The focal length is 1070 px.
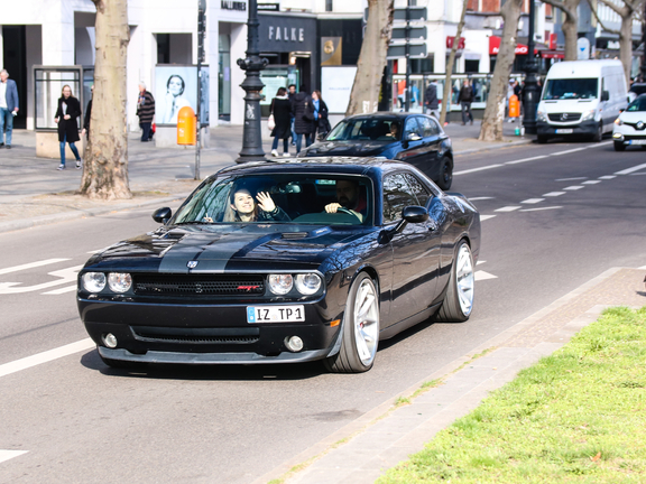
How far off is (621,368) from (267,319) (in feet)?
7.22

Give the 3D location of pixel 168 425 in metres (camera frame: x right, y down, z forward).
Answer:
(-0.86, 1.02, 5.93)

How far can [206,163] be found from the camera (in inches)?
1071

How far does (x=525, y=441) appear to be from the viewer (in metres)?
5.04

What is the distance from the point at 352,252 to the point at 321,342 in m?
0.66

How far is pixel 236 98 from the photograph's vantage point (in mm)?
46064

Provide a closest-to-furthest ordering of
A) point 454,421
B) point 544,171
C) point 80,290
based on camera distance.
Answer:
point 454,421, point 80,290, point 544,171

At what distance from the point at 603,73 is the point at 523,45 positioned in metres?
30.5

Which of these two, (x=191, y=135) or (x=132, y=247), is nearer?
(x=132, y=247)

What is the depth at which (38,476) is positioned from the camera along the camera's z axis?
5075 mm

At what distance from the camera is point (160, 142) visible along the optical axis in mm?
32397

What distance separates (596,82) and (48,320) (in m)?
31.9

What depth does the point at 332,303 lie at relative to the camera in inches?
261

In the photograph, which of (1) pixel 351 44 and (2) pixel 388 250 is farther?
(1) pixel 351 44

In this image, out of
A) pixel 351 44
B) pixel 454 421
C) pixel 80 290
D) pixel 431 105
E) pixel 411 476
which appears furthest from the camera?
pixel 351 44

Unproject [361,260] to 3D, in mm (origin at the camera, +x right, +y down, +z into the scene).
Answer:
(253, 121, 6998)

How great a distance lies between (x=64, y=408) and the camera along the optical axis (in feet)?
20.9

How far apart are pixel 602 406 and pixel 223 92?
41.8 meters

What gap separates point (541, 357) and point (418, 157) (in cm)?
1434

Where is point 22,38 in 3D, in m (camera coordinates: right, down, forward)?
(-10.83, -7.35, 38.47)

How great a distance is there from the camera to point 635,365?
6645mm

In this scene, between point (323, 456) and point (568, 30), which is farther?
point (568, 30)

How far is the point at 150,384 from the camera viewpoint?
692 centimetres
